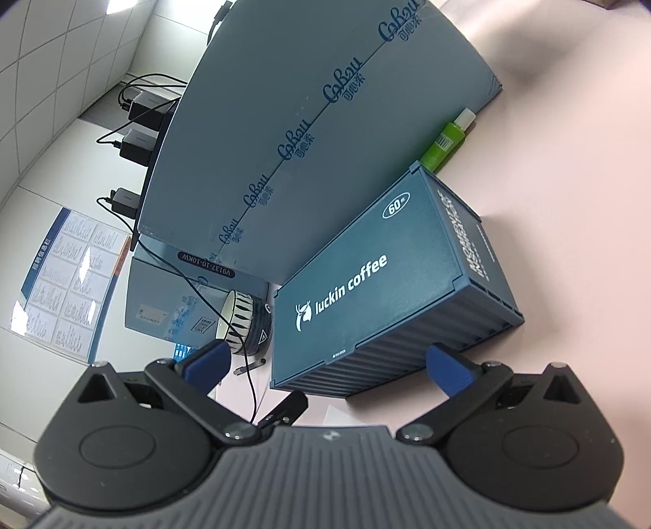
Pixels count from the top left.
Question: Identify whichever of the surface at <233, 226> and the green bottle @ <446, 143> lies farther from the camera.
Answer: surface at <233, 226>

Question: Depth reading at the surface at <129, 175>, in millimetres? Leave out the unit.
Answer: 2507

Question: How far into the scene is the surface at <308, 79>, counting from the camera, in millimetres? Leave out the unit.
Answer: 257

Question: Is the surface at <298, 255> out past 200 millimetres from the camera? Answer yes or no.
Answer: Yes

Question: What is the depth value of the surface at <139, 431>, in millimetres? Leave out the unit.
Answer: 48

